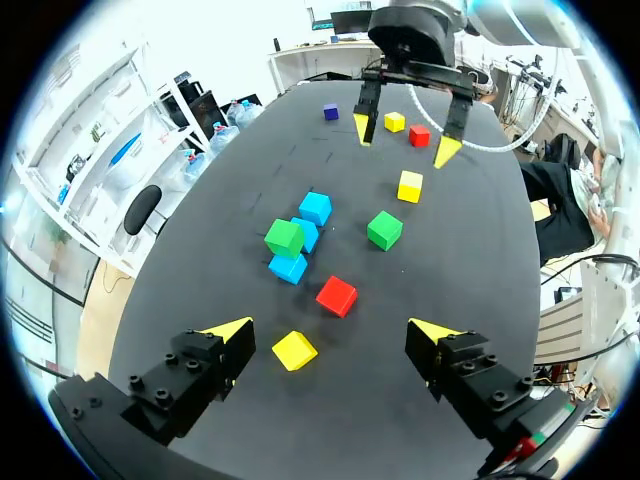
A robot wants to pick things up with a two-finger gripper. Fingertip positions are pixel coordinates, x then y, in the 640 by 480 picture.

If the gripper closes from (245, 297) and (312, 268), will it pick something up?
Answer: No

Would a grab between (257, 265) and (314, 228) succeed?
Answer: Yes

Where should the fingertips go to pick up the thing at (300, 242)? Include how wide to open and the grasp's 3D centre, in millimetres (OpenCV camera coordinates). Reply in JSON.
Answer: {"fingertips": [[267, 285], [303, 223]], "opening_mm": 86, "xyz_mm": [-50, 10, 239]}

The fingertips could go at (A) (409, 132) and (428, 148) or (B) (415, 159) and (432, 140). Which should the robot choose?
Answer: A

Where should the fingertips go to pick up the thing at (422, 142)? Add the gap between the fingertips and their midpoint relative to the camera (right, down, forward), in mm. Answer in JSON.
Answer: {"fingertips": [[404, 133], [435, 146]], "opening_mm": 67, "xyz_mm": [170, -199, 337]}

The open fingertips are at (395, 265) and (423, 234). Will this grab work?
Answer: No

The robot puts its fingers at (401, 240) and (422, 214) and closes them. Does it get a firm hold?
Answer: No

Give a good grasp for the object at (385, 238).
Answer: [[352, 228], [416, 240]]

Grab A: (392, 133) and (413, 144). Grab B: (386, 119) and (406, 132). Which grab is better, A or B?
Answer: B

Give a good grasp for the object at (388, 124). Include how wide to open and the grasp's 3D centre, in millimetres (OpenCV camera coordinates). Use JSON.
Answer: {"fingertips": [[384, 129], [407, 125]], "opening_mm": 55, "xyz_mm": [135, -238, 364]}

